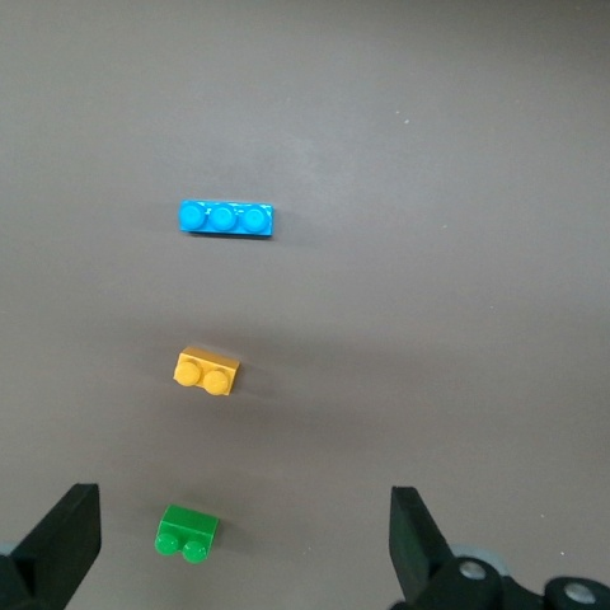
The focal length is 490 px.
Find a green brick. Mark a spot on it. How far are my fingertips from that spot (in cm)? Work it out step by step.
Where the fingertips would meet: at (247, 496), depth ≈ 16.4 cm
Green brick: at (186, 530), depth ≈ 55.5 cm
Forward = object depth - fingertip depth = 55.5 - 16.4 = 39.1 cm
Right of the fingertips ≈ -9.4 cm
Down from the fingertips ≈ 18.7 cm
Distance = √(forward² + right² + down²) = √(39.1² + (-9.4)² + 18.7²) = 44.3 cm
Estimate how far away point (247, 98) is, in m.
0.526
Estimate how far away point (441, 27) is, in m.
0.509
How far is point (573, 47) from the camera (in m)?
0.508
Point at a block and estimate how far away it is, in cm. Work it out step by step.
Position in the image: (205, 369)
Opposite edges: (177, 362), (233, 379)
Size in pixels = √((233 - 177)² + (379 - 362)²) = 59 px
Physical size ≈ 6.1 cm
Distance from the camera = focal length · physical size / size in pixels = 490 · 6.1 / 59 = 50.7 cm
